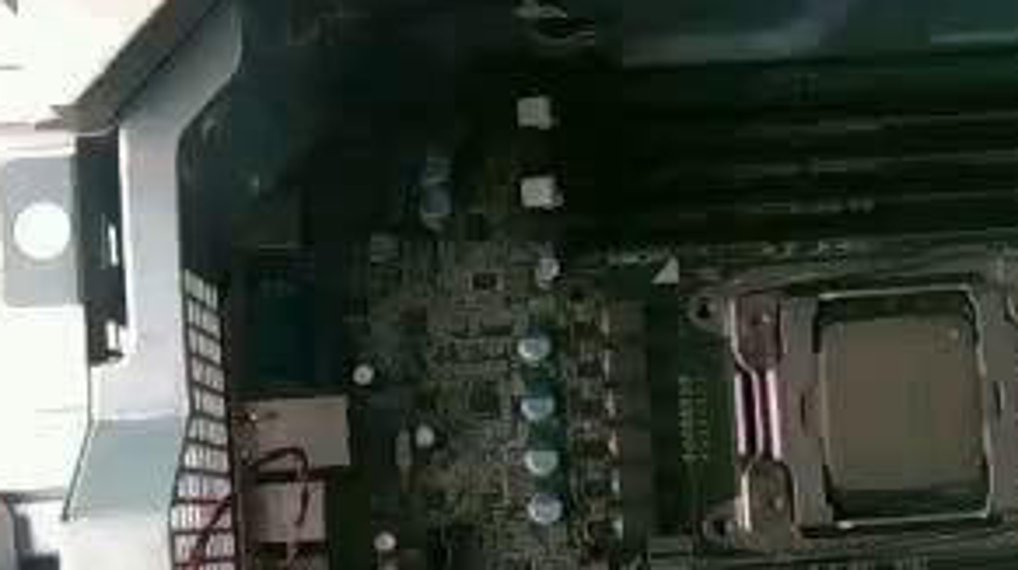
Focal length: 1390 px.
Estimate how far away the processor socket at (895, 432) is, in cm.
36.1
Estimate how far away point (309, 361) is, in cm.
35.2
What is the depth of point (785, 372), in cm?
35.4
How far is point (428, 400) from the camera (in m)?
0.357
